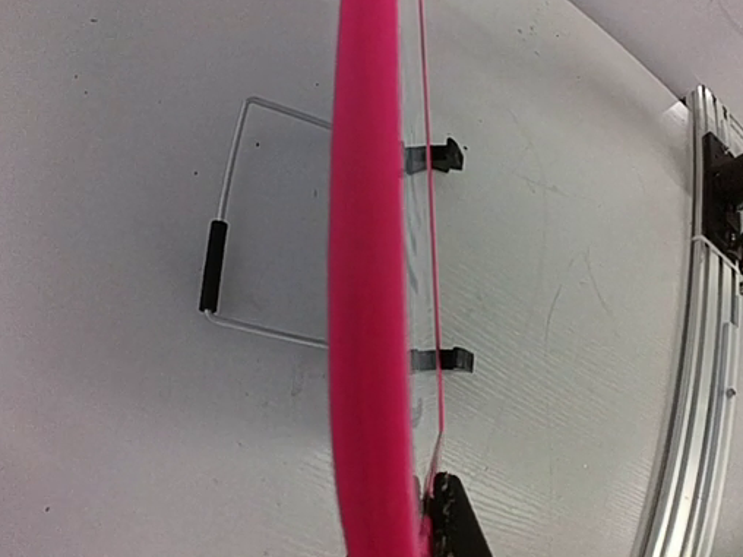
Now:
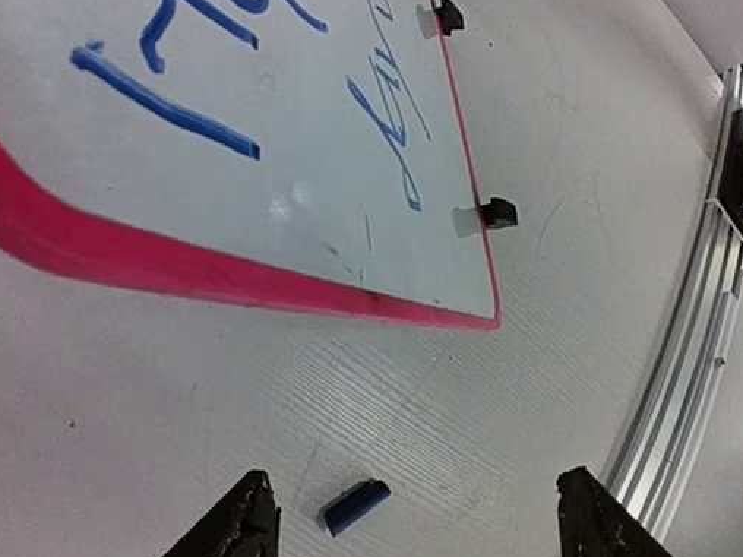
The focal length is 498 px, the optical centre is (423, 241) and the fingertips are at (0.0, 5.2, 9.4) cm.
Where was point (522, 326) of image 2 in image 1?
[544, 420]
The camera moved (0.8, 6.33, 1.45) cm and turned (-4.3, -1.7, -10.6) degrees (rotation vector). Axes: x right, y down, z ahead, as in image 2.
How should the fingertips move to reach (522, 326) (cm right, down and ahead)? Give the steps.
Match in image 1: (544, 420)
Lens distortion: too large to triangulate
Estimated depth ~ 34.1 cm
Right of the camera ~ 6.9 cm
Down from the camera ~ 6.0 cm
From the fingertips = (right, down, depth) - fingertips = (6.9, 6.0, 34.1) - (0.0, 5.2, 9.4) = (6.9, 0.8, 24.7) cm
Between the fingers? no
